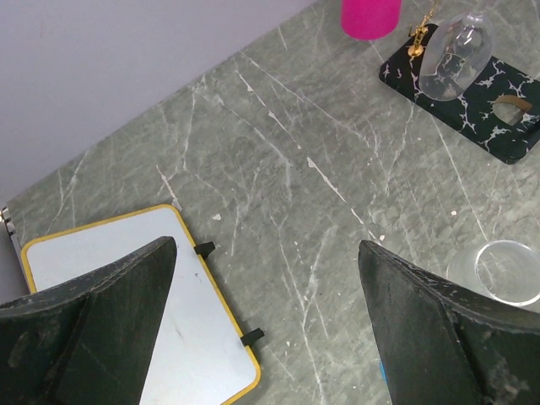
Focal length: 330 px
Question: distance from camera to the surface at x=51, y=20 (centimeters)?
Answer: 43.2 cm

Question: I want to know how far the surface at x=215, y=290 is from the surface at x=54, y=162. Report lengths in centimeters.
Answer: 40.5 cm

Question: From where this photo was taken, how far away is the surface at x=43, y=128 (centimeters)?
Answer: 54.5 cm

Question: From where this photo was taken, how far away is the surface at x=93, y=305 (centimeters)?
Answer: 8.2 cm

